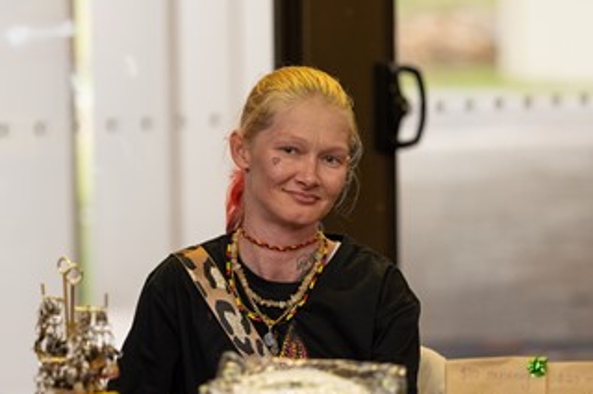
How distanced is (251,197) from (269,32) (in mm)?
2112

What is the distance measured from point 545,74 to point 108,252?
310cm

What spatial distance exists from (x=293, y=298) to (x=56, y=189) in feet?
6.61

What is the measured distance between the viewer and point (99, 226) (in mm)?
4959

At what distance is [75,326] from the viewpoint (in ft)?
8.56

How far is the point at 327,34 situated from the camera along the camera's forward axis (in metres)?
5.05

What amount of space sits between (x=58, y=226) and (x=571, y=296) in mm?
3563

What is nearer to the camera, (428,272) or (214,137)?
(214,137)

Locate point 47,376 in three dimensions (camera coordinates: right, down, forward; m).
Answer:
(-0.32, 0.23, 2.59)

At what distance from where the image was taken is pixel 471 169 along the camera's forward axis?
7088 mm

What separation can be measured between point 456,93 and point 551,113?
0.95m

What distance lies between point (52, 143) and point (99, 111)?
0.47 feet

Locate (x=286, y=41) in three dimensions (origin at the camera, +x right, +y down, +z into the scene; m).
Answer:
(-0.03, -0.40, 5.09)

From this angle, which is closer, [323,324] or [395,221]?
[323,324]

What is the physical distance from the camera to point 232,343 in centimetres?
297

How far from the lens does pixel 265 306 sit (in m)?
3.00

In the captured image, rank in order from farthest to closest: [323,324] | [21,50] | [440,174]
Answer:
[440,174], [21,50], [323,324]

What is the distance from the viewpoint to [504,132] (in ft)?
22.7

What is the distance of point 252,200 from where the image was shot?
3.04m

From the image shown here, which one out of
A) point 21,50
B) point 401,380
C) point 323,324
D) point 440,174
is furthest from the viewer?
point 440,174

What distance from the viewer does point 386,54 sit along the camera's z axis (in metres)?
5.10

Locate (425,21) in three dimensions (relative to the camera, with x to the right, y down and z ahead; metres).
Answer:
(0.52, -0.71, 7.99)

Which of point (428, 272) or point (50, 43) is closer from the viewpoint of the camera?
point (50, 43)
